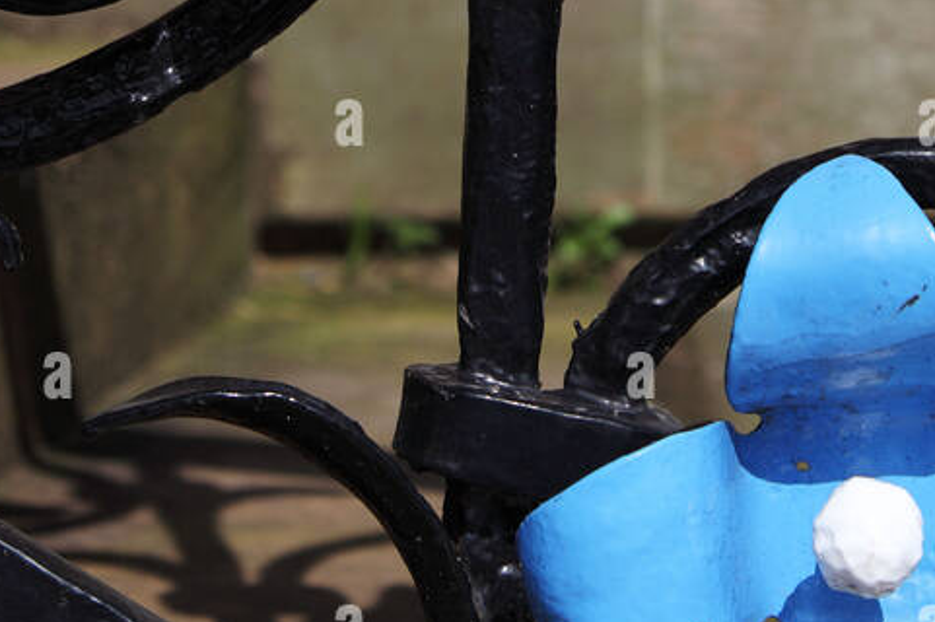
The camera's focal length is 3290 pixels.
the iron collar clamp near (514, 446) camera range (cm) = 61.0
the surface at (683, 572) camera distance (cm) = 59.5
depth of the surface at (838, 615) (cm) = 60.4
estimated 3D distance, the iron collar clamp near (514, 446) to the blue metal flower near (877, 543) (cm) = 7.3
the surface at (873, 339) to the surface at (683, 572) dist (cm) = 5.4
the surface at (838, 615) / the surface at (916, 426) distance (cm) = 3.7
